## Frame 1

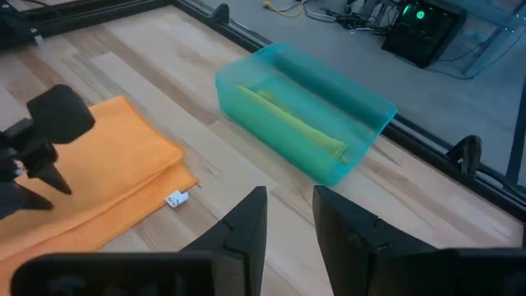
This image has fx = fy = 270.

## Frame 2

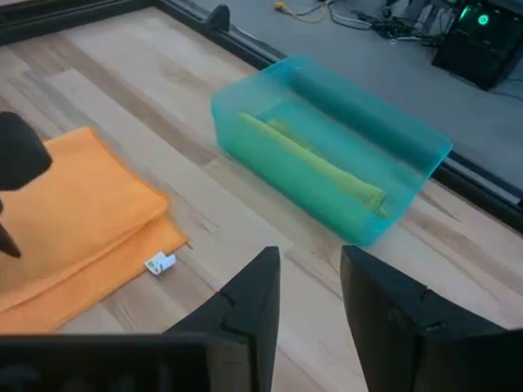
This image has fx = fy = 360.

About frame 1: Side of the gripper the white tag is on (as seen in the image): left
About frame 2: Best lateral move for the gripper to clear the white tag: right.
